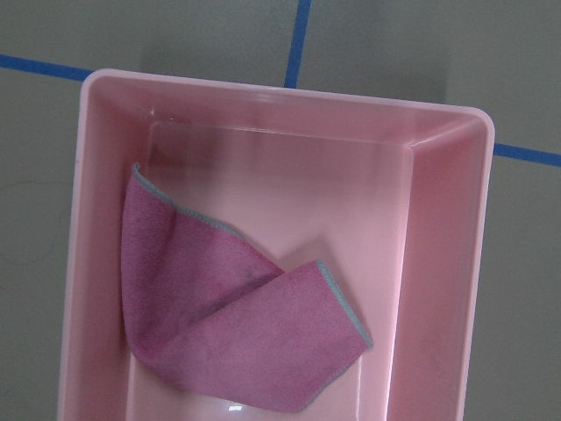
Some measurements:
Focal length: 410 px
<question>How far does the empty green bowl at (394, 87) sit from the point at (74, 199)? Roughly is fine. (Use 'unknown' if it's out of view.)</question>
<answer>unknown</answer>
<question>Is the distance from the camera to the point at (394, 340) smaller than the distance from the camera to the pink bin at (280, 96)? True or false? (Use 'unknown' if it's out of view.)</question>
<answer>false</answer>
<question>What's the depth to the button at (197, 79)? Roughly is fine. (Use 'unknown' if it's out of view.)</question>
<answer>unknown</answer>
